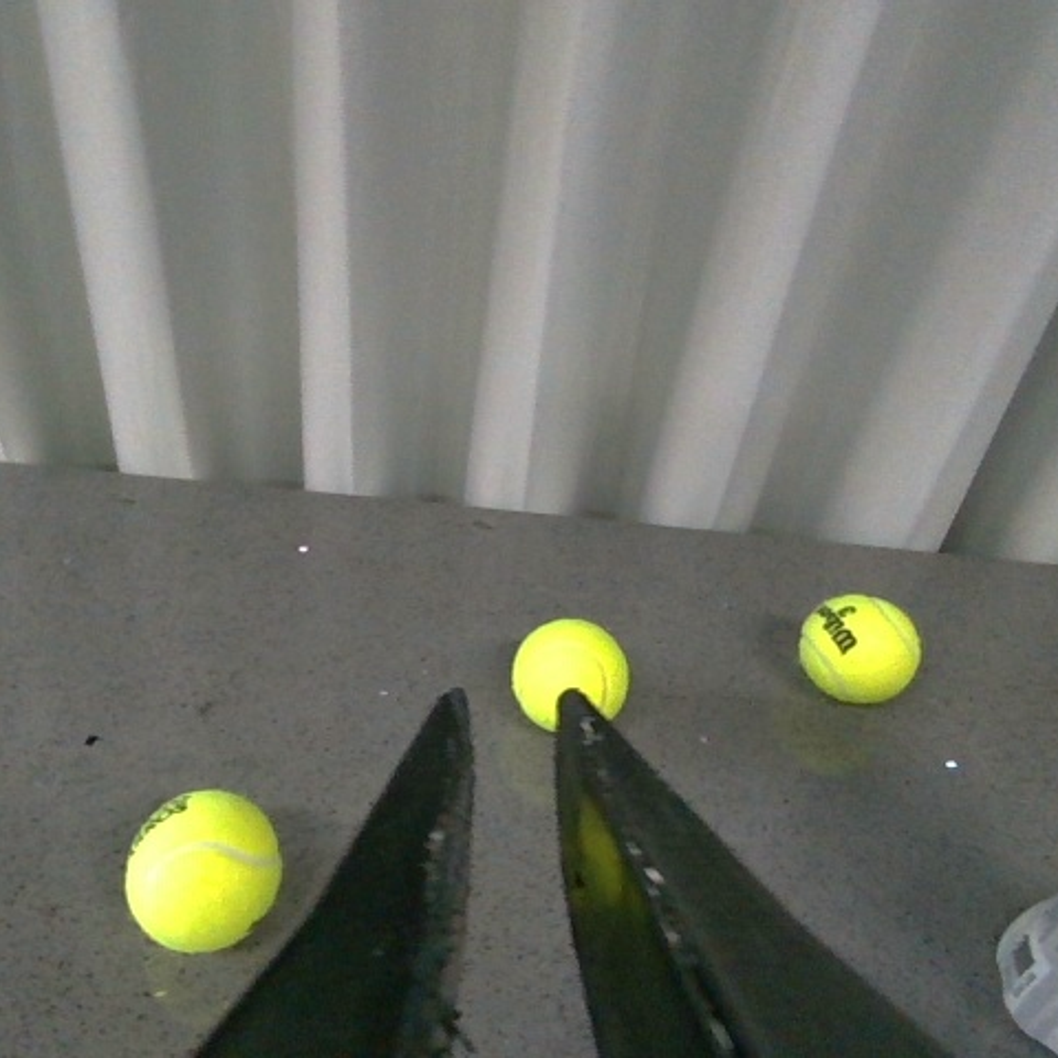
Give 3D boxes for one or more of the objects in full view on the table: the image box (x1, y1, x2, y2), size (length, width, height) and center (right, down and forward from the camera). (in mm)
1. yellow tennis ball: [126, 789, 282, 954], [65, 44, 65], [-141, 159, 371] mm

